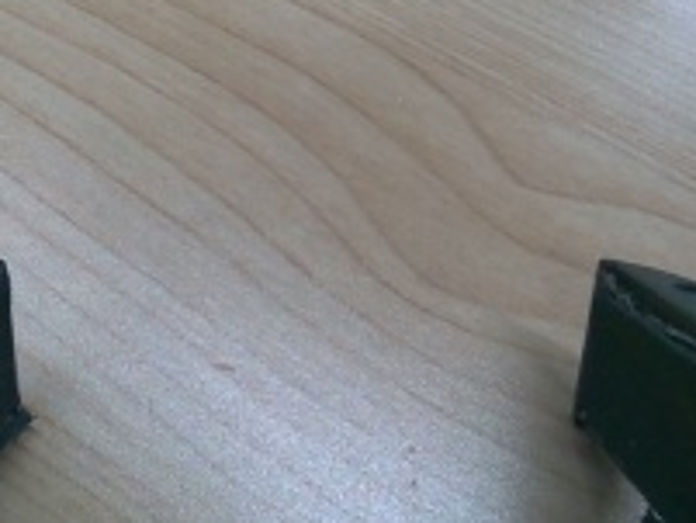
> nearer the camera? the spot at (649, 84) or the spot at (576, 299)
spot at (576, 299)
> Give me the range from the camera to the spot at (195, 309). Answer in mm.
109
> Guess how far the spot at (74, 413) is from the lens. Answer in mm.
99
